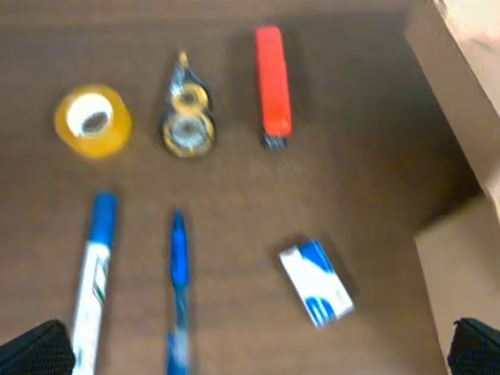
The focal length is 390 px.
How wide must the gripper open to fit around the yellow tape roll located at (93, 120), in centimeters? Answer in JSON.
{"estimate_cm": 5.7}
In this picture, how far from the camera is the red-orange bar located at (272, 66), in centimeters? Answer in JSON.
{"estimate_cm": 31.0}
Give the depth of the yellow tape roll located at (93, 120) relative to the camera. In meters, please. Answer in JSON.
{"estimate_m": 0.318}
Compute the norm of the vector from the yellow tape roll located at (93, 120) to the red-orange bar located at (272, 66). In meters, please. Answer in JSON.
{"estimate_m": 0.152}
